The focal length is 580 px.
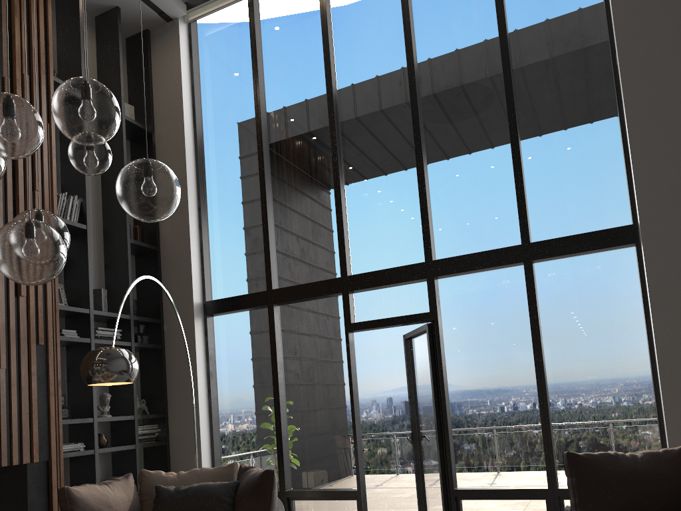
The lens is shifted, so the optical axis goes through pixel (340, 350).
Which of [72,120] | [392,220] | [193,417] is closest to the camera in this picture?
[72,120]

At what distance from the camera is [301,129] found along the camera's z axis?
240 inches

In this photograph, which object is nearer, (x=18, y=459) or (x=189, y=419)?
(x=18, y=459)

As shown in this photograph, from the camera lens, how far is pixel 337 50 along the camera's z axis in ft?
19.6

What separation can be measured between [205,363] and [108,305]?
116cm

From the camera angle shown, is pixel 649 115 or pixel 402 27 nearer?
pixel 649 115

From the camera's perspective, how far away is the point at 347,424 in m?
5.68

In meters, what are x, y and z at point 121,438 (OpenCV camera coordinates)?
(-2.23, 0.89, 5.93)

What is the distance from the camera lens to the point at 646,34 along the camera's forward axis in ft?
14.7

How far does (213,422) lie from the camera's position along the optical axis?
627 cm

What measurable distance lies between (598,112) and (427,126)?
4.88 feet

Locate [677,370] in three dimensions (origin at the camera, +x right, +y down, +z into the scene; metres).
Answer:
(2.48, 0.15, 4.28)

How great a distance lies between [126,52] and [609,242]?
227 inches

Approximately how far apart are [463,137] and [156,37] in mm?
3869

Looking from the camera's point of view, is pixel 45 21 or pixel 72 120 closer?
pixel 72 120

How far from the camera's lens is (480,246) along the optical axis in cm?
522

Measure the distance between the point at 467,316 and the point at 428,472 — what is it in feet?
5.28

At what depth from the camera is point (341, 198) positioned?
5.73 m

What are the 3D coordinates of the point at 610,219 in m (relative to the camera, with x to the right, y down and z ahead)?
(2.21, -1.07, 4.77)

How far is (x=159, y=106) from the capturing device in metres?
6.60

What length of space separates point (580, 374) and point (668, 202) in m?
1.46

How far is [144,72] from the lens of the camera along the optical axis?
667 cm

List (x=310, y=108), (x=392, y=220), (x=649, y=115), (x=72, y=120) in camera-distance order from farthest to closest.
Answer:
1. (x=310, y=108)
2. (x=392, y=220)
3. (x=649, y=115)
4. (x=72, y=120)
